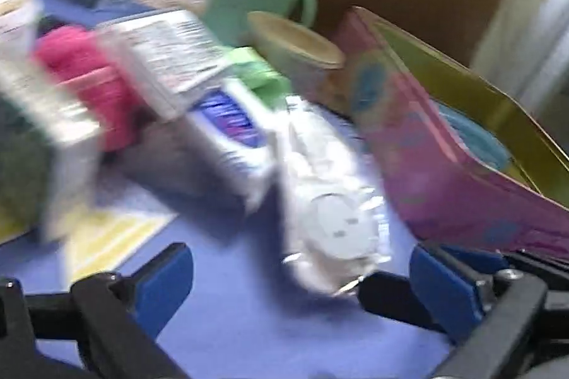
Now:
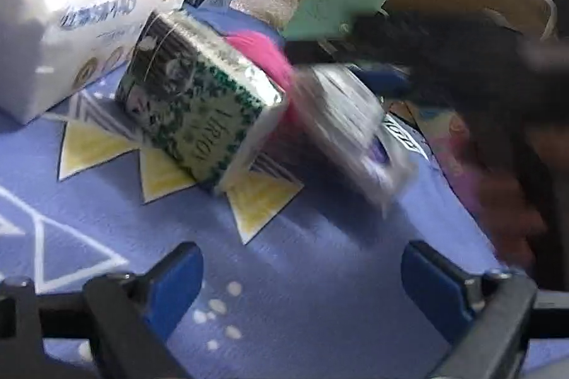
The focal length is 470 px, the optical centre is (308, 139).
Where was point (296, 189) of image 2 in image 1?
[159, 223]
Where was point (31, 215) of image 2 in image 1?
out of view
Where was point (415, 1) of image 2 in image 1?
out of view
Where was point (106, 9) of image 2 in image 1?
out of view
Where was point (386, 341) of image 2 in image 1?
out of view
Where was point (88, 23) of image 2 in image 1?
out of view
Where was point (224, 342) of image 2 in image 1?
out of view
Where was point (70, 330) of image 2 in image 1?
on the gripper
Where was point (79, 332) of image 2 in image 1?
on the gripper
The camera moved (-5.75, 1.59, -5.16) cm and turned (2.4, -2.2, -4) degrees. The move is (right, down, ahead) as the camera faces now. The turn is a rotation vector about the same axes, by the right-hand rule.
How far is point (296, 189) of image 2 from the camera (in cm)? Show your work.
In image 1: (159, 223)
Lens distortion: too large to triangulate
Depth ≈ 25.8 cm
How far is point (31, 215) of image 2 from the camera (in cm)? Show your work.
In image 1: out of view, so can't triangulate
Depth ≈ 14.2 cm
